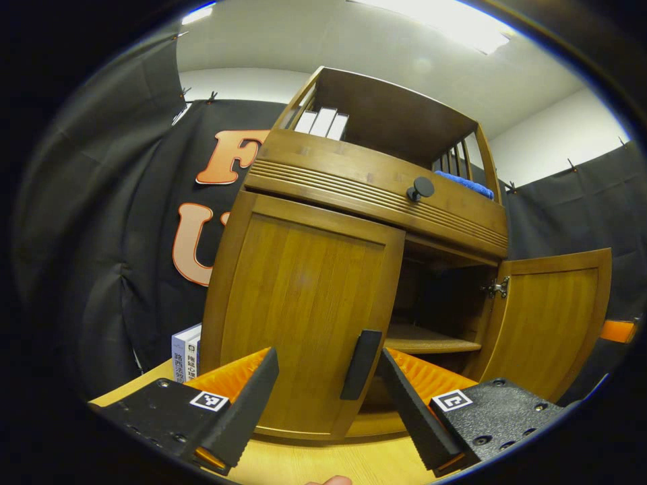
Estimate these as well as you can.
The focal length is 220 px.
Prompt: Which would the camera see as farther away: pixel (x=455, y=286) or pixel (x=222, y=312)?
Response: pixel (x=455, y=286)

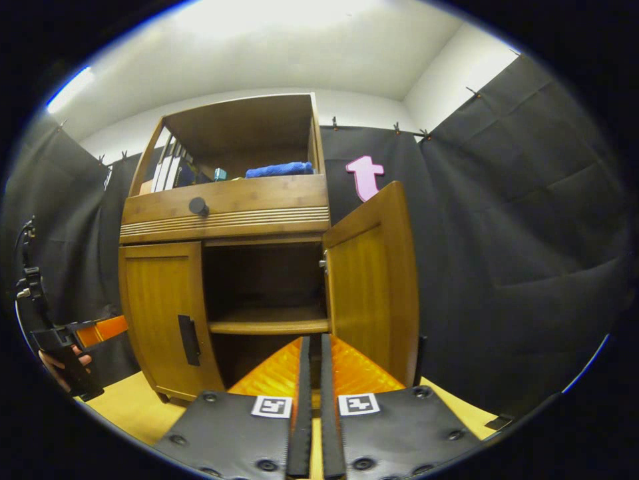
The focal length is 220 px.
Prompt: Which would the camera see as farther away: the cabinet at pixel (x=226, y=220) or pixel (x=334, y=141)?
Response: pixel (x=334, y=141)

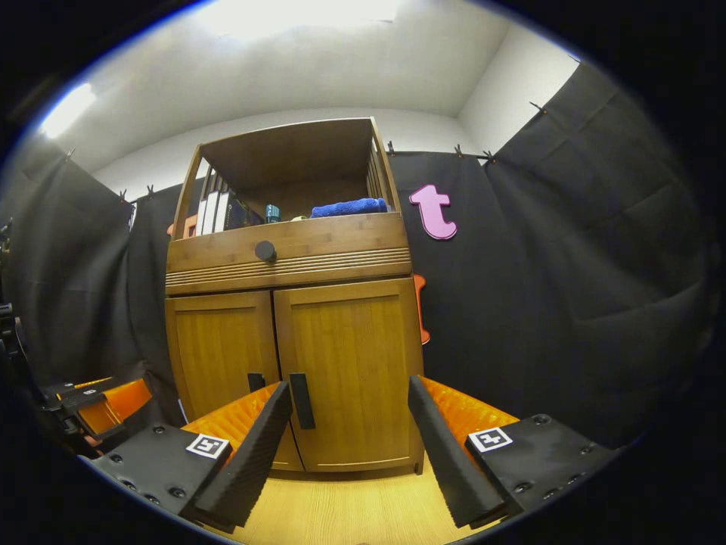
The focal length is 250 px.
Prompt: Which would the camera see as farther away: the shoe cabinet at pixel (x=292, y=256) or pixel (x=505, y=246)?
Response: pixel (x=505, y=246)

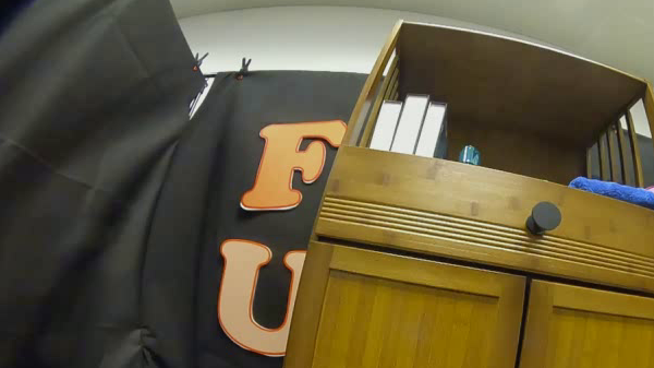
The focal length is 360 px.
Prompt: Which would the camera see as farther away: pixel (x=287, y=202) or the double-door shoe cabinet at pixel (x=488, y=305)?
Response: pixel (x=287, y=202)

